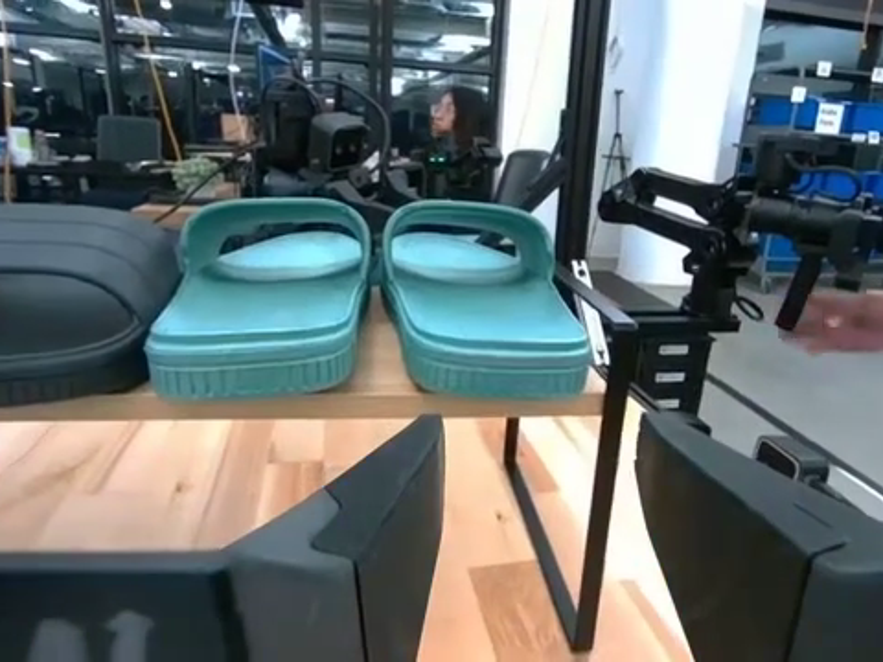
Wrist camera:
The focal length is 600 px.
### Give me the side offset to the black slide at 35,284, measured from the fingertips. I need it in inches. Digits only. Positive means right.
-8

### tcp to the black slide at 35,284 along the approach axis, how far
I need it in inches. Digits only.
6

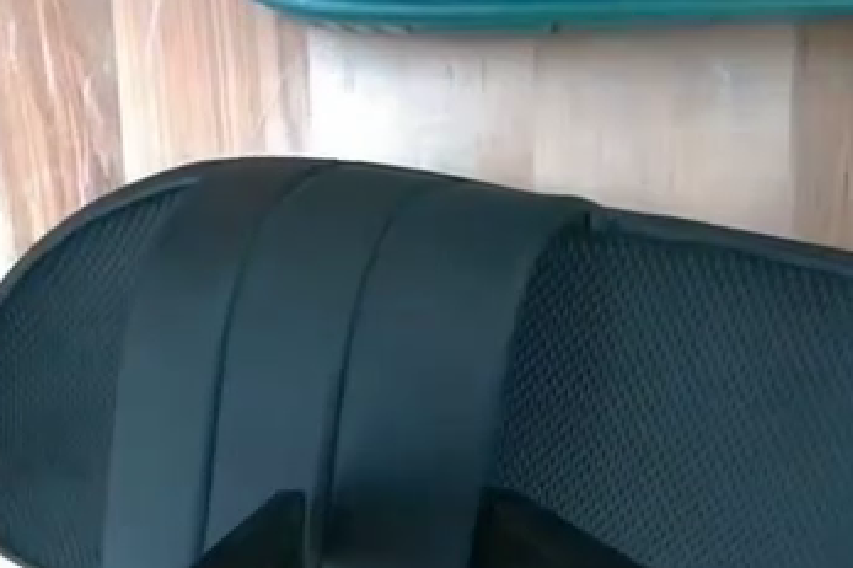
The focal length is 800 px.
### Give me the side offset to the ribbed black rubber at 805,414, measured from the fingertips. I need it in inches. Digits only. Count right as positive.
3

